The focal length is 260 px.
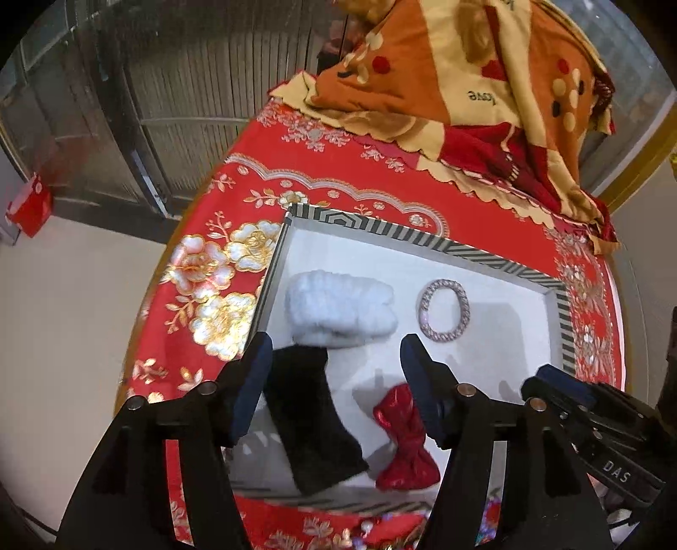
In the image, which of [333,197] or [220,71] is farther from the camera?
[220,71]

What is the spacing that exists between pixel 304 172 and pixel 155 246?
1.142 meters

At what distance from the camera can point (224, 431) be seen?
63 millimetres

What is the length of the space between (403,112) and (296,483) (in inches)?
17.10

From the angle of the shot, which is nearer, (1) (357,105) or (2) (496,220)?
(2) (496,220)

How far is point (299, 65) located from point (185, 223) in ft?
1.700

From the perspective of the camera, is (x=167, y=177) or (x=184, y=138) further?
(x=167, y=177)

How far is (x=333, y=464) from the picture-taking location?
13.6 centimetres

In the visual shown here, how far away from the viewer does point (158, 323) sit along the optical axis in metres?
0.174

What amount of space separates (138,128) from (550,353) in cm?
123.9

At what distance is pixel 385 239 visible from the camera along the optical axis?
0.232 metres

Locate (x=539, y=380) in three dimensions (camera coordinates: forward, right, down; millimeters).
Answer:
(118, 130, 66)

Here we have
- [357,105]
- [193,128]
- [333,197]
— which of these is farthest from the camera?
[193,128]

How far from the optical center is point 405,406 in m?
0.163

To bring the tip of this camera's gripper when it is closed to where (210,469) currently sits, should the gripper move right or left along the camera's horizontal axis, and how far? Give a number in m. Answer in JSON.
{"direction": "left", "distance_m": 0.030}

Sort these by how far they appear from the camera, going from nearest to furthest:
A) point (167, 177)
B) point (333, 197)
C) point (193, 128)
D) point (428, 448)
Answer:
point (428, 448), point (333, 197), point (193, 128), point (167, 177)

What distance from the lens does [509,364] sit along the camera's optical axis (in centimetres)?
21.3

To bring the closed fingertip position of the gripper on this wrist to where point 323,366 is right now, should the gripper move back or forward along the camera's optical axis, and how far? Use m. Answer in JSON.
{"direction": "forward", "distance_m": 0.054}

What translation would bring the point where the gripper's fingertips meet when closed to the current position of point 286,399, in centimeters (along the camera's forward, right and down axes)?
(1.9, -3.0, 4.3)

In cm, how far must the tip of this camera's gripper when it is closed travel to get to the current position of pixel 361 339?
6.5

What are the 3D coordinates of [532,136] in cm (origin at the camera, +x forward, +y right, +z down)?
(30.5, 34.1, -24.2)

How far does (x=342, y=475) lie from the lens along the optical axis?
135 millimetres

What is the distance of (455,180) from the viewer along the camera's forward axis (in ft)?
1.013

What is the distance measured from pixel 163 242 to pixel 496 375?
1.332 meters

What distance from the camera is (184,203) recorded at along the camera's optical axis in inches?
40.84

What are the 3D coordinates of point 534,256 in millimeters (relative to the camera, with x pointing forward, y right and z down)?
(289, 280, -29)

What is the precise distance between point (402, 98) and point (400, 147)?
8.7 cm
